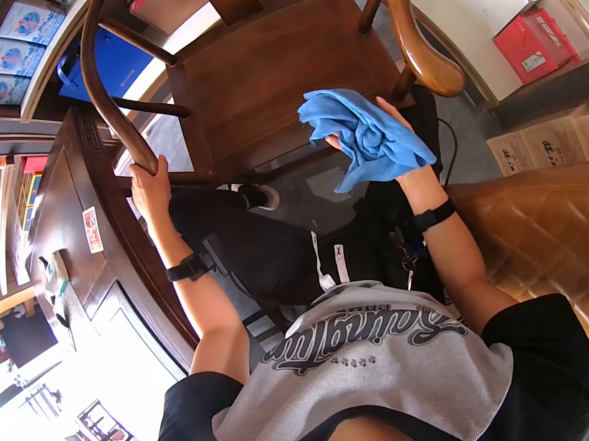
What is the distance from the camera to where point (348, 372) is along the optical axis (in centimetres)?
19.0

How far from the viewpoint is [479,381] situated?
0.12 metres

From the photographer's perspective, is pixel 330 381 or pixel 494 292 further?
pixel 494 292

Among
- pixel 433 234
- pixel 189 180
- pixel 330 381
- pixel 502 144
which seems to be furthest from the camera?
pixel 502 144

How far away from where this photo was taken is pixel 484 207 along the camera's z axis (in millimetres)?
309

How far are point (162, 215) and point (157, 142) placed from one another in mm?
956

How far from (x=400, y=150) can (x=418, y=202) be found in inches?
3.40

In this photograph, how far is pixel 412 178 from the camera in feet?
1.14

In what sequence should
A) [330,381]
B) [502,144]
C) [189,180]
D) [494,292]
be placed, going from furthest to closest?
1. [502,144]
2. [189,180]
3. [494,292]
4. [330,381]

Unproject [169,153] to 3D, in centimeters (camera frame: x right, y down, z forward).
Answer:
(-60.7, -32.4, 111.1)

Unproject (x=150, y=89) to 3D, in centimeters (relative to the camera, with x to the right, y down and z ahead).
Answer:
(-60.4, -54.0, 84.1)

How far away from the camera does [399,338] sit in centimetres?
20.7

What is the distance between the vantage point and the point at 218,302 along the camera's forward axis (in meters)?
0.35

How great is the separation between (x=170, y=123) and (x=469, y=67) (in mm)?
1304

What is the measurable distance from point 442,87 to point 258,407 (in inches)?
18.07

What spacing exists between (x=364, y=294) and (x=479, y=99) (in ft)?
3.02

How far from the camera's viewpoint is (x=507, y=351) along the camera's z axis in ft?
0.41

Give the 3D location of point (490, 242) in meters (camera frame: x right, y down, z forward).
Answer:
(0.310, 0.033, 0.323)

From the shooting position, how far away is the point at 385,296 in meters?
0.30

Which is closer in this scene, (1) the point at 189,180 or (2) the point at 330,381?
(2) the point at 330,381

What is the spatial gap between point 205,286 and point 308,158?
0.71 meters

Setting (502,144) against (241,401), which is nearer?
(241,401)

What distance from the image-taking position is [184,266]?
351mm
